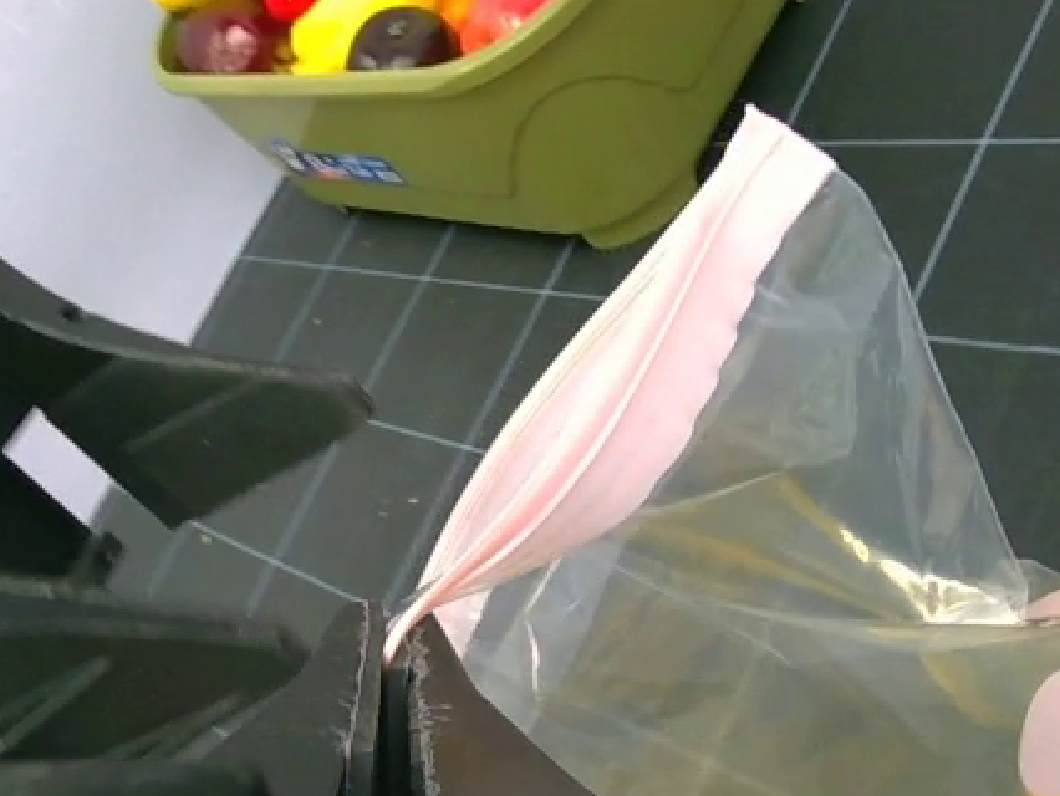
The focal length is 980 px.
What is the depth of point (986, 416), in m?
0.408
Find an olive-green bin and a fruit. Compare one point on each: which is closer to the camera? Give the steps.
Olive-green bin: pixel (568, 128), depth: about 47.7 cm
Fruit: pixel (227, 36), depth: about 62.0 cm
Depths: 47.7 < 62.0
Closer to the camera: olive-green bin
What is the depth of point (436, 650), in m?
0.124
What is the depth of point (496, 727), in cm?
9.8
